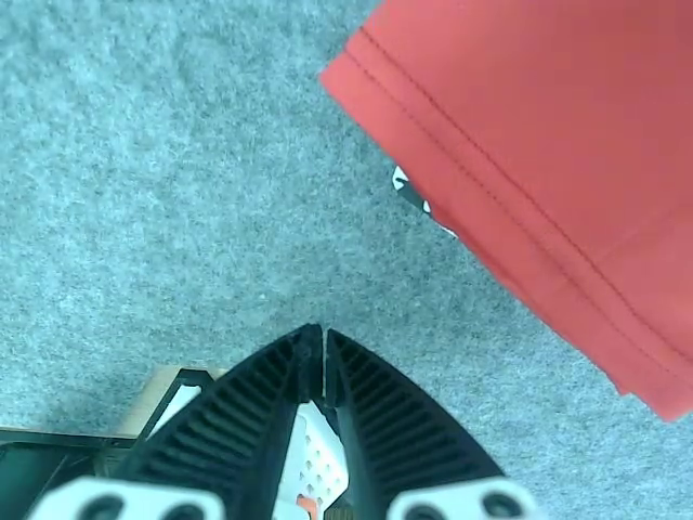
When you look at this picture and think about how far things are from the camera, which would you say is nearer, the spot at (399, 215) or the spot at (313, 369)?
spot at (313, 369)
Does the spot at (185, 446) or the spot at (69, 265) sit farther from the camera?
spot at (69, 265)
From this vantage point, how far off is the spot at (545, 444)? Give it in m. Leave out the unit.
0.259
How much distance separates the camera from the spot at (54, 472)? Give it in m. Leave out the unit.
0.256
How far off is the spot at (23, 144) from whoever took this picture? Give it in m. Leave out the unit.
0.197
